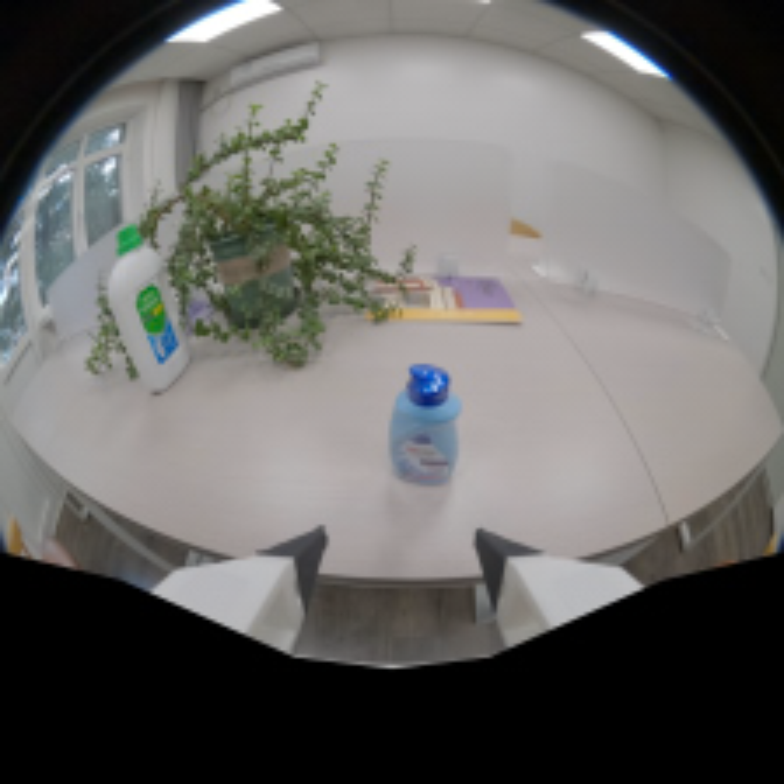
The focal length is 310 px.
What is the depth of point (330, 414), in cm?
32.3
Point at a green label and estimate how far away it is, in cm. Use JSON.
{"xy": [148, 316], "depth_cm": 31.0}
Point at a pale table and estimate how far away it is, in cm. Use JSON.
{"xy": [579, 439], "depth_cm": 28.0}
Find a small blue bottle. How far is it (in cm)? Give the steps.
Position in the image: (425, 425)
Opposite edges: (393, 423), (456, 427)
Span in the image = sqrt((456 - 393)**2 + (427 - 423)**2) = 63 px
True span ~ 4.5 cm
Depth = focal length * true span / span in the image = 310 * 4.5 / 63 = 22.1 cm
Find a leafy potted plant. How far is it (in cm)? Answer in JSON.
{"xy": [264, 246], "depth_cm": 37.2}
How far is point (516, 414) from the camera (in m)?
0.313
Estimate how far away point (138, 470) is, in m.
0.256
